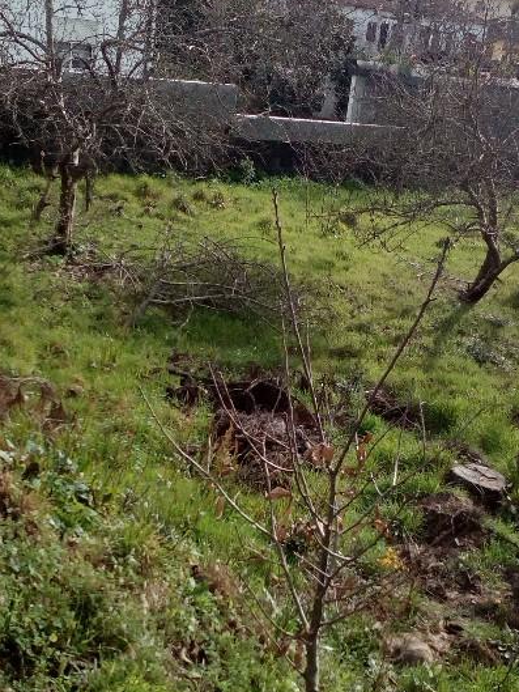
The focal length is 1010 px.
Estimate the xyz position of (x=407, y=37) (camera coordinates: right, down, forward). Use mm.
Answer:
(4146, -8664, 28440)

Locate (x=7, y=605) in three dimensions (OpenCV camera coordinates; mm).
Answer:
(-1029, 1055, 4129)

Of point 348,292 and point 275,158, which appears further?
point 275,158

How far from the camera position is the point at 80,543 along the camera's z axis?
4.76 meters

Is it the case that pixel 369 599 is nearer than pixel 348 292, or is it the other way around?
pixel 369 599

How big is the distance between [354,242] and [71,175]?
15.0 feet

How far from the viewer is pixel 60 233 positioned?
11.1 meters

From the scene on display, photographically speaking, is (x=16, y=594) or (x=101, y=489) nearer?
(x=16, y=594)

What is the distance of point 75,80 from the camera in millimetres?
12183

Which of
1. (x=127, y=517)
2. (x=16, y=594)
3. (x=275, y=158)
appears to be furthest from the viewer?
(x=275, y=158)

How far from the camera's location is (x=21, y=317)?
903 cm

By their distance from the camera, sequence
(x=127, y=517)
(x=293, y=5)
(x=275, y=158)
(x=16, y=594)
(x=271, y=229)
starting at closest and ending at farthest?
(x=16, y=594), (x=127, y=517), (x=271, y=229), (x=275, y=158), (x=293, y=5)

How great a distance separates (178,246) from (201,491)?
5664mm

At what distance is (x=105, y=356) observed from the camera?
337 inches

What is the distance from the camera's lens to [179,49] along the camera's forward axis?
12.2 meters

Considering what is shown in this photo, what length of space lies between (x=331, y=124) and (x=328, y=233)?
425 centimetres

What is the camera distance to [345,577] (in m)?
5.69

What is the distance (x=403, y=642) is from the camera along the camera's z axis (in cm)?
565

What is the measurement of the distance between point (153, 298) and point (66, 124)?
219 centimetres

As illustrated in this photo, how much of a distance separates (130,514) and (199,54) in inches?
327

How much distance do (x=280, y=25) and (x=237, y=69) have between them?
5250mm

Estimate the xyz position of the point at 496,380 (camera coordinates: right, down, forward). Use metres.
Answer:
(2.34, 0.34, 10.04)

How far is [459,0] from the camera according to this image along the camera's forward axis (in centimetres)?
2958
